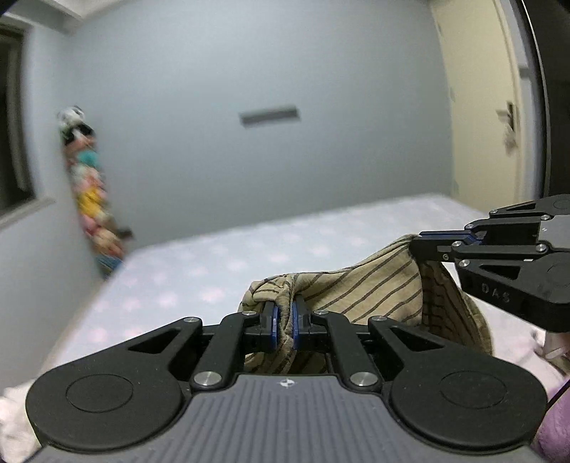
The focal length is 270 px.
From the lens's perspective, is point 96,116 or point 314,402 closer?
point 314,402

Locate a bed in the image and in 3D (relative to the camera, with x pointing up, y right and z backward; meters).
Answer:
(214,271), at (-0.127, -0.267, -0.853)

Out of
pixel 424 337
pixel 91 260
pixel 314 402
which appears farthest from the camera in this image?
pixel 91 260

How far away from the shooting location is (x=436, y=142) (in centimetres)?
174.7

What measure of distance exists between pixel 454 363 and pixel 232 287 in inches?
28.89

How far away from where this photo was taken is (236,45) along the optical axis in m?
1.477

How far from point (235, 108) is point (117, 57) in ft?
3.941

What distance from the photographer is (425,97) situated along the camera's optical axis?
1.622 m

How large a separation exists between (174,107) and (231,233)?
47.06 inches

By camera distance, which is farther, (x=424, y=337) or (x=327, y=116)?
(x=327, y=116)

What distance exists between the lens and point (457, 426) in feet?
0.117

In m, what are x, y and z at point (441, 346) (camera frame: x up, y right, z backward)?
(-0.036, 0.048, -0.069)

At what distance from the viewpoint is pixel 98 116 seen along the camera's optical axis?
5.172ft

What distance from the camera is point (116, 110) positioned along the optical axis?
1583 mm

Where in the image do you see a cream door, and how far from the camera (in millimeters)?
[481, 107], 1512 millimeters

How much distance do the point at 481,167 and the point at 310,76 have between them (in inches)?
61.12

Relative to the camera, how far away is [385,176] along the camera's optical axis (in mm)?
1838

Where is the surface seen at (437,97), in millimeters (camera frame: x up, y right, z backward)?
(1065, 1122, -1614)

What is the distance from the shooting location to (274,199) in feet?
6.150

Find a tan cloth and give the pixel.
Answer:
[356,285]
